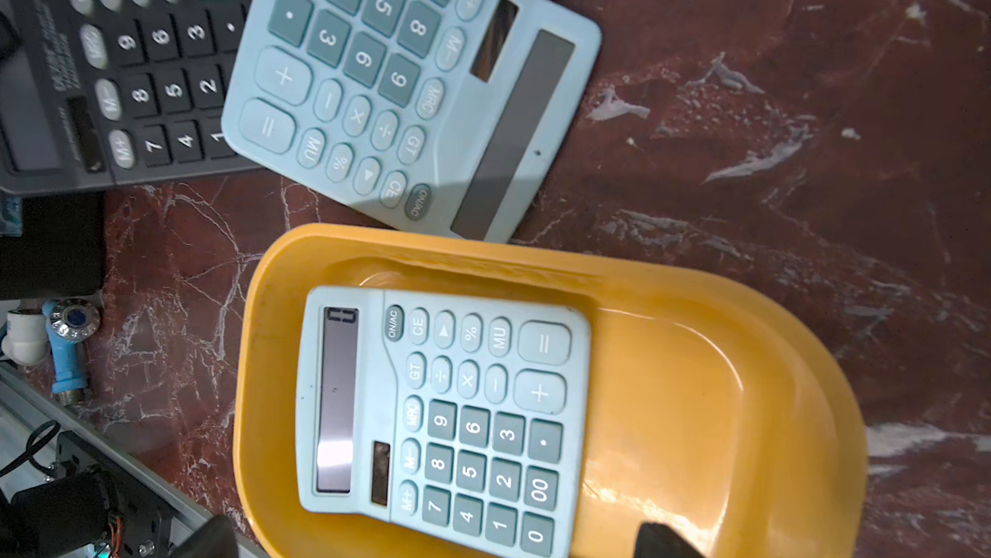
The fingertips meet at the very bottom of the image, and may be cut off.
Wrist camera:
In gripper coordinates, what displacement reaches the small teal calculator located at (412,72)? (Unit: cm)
1.2 cm left; 9.2 cm up; 16.5 cm forward
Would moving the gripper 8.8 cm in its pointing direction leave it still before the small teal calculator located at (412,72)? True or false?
true
